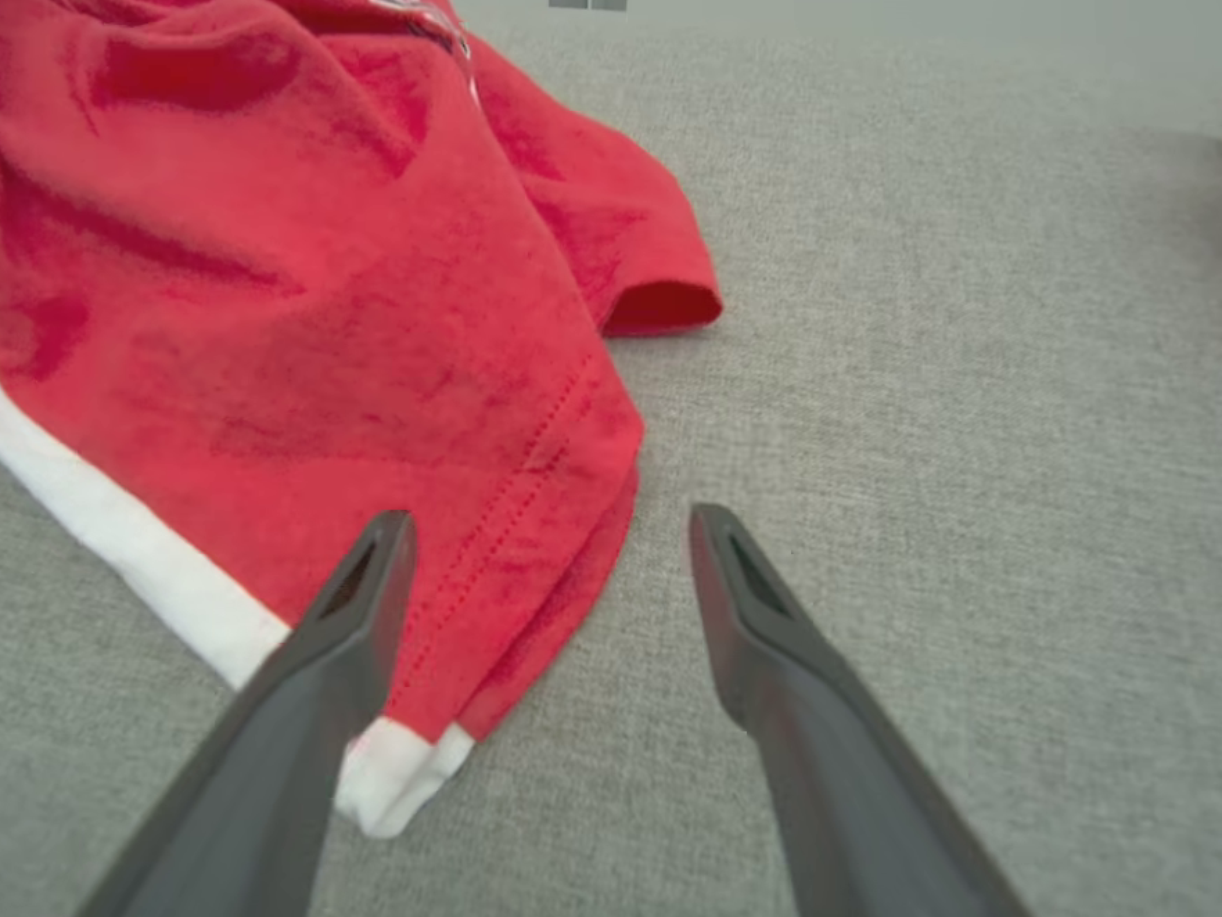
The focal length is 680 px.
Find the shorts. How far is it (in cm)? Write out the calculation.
Pixel: (262, 256)
Edges: (19, 480), (473, 34)
Size in pixels = √((473 - 19)² + (480 - 34)²) = 636 px
Physical size ≈ 14.4 cm
Distance = focal length · physical size / size in pixels = 680 · 14.4 / 636 = 15.4 cm
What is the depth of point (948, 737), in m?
0.12
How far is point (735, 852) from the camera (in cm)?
11.1
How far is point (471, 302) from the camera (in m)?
0.14
